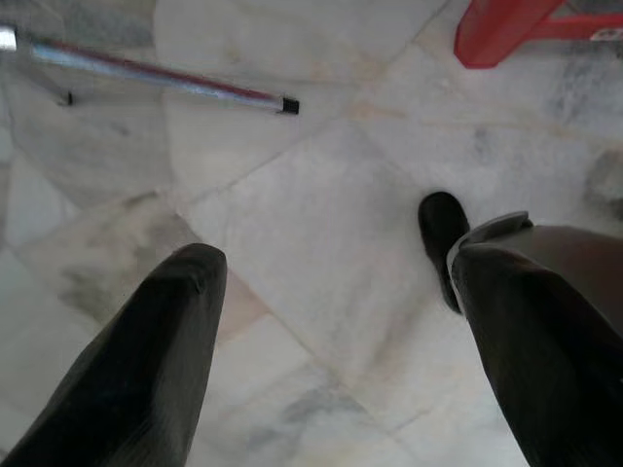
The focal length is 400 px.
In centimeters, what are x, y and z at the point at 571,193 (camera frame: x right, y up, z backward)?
(37.7, 6.0, -58.0)

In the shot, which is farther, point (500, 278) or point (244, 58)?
point (244, 58)

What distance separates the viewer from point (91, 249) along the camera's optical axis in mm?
725

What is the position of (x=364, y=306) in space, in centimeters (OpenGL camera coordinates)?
(8.2, -11.9, -65.0)

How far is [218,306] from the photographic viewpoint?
94 millimetres

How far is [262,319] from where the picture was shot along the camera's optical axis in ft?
2.238

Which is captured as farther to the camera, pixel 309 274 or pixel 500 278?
pixel 309 274

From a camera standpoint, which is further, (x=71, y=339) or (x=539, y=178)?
(x=71, y=339)

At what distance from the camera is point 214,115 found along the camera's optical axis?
64.4cm

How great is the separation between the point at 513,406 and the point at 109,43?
777 millimetres

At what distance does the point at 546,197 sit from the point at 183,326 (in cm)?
64.0

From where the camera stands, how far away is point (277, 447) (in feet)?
2.343

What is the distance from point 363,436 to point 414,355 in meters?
0.173

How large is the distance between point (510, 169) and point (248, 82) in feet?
1.389

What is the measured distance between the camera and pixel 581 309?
6.5 centimetres

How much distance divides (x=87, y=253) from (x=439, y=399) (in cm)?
67.0

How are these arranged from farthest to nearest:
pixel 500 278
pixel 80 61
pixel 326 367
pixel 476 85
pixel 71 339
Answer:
pixel 71 339 > pixel 326 367 > pixel 476 85 > pixel 80 61 > pixel 500 278

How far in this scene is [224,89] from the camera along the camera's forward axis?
1.688ft

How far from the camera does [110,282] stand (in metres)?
0.729

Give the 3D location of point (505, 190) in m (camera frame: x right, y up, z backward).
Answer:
(0.287, 0.066, -0.595)

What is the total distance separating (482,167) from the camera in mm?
596

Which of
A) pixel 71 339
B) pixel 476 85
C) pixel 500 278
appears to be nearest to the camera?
pixel 500 278

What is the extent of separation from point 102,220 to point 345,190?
0.436 m
